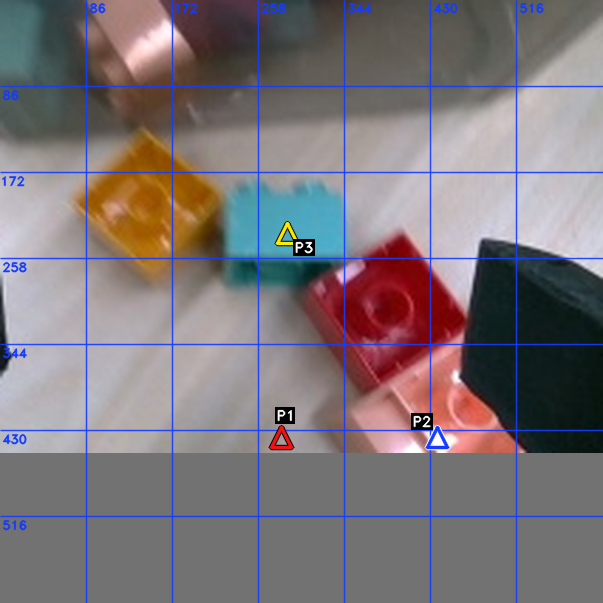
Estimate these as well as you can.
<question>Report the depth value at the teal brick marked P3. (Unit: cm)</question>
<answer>16.6 cm</answer>
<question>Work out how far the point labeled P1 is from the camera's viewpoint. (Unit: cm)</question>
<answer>17.7 cm</answer>
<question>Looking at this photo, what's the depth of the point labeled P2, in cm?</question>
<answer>16.7 cm</answer>
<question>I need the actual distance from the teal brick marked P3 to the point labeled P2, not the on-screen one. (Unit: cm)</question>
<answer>6.6 cm</answer>
